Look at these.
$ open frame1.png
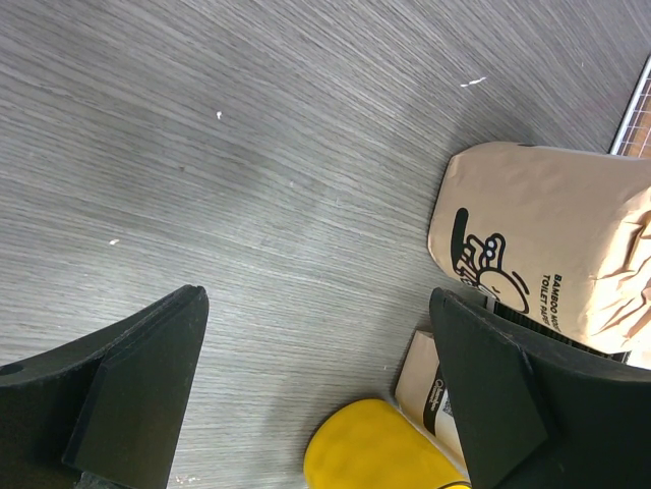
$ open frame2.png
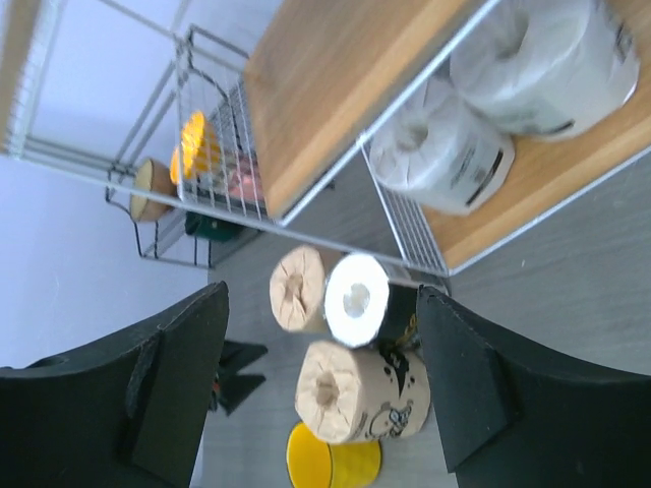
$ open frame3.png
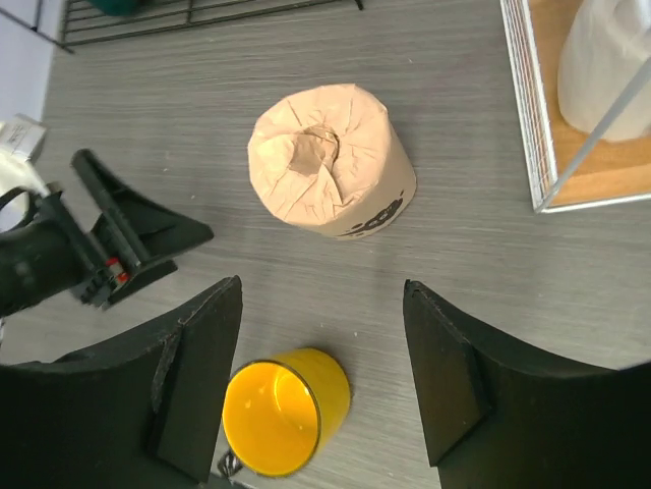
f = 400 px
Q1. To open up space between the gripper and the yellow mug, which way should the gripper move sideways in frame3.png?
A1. right

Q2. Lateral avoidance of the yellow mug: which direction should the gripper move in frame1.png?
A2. left

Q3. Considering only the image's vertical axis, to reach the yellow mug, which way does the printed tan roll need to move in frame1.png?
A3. down

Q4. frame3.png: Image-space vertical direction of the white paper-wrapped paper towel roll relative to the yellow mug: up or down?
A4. up

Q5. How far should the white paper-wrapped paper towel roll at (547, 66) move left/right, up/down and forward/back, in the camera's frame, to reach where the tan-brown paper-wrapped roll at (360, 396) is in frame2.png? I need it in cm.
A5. 12.3 left, 27.0 down and 10.1 forward

